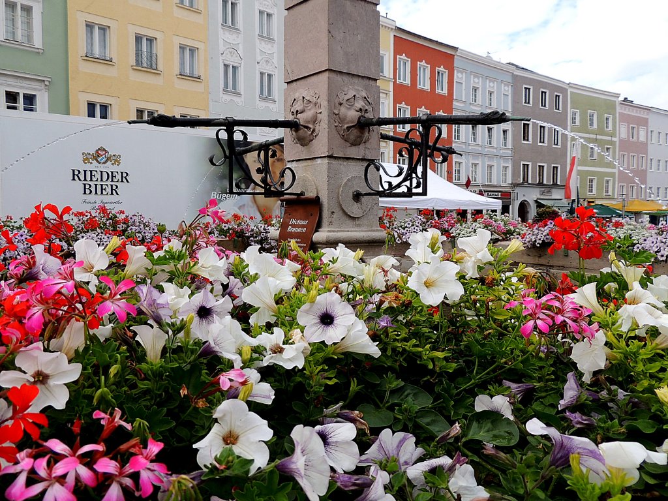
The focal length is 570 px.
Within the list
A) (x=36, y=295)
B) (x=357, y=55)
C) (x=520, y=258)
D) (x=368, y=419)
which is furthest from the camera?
(x=520, y=258)

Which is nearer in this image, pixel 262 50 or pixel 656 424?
pixel 656 424

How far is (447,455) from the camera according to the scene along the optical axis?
110cm

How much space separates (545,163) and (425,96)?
39.2ft

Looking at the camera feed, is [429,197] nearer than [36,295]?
No

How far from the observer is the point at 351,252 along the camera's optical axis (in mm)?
1668

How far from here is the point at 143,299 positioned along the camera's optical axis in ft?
3.52

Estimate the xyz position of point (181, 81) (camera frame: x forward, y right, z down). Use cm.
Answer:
(2066, -555, -616)

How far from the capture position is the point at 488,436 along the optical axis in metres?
1.06

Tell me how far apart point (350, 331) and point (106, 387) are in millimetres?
440

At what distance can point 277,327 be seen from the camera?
114cm

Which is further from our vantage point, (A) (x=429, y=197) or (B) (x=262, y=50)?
(B) (x=262, y=50)

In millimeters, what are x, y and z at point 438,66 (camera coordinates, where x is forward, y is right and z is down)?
(30656, 5658, -9923)

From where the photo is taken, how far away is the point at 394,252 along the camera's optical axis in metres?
5.43

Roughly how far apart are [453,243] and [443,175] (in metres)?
24.9

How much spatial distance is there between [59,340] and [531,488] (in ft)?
2.50

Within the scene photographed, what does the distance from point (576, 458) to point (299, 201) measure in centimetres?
299

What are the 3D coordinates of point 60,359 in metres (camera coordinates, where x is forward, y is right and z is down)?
(0.78, -0.37, 0.15)

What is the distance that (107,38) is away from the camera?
1906 centimetres

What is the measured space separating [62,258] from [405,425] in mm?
1050

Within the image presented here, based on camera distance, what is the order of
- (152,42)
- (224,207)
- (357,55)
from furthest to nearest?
1. (152,42)
2. (224,207)
3. (357,55)

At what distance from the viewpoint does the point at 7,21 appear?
17.2 m

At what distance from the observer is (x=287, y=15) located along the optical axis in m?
3.69
